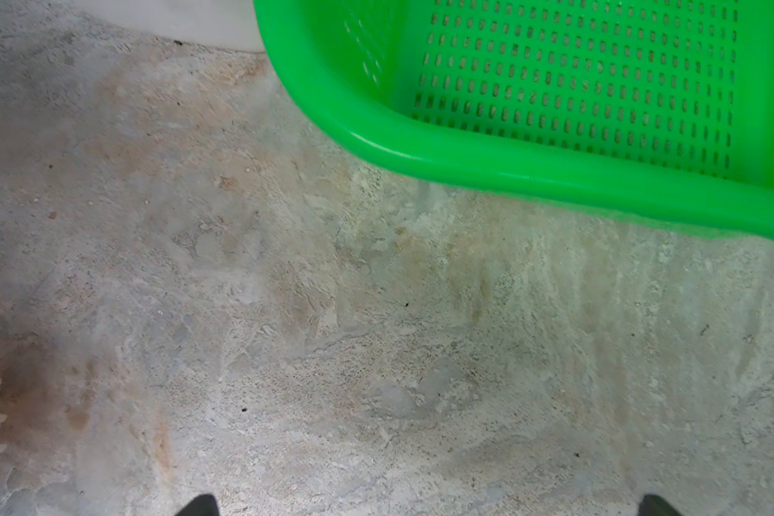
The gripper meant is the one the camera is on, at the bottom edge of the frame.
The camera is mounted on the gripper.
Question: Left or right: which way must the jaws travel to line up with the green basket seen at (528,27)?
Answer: Right.

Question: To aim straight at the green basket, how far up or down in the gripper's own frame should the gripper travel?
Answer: Up: 9.2 centimetres.

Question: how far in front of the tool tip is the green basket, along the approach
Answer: 20.6 centimetres.

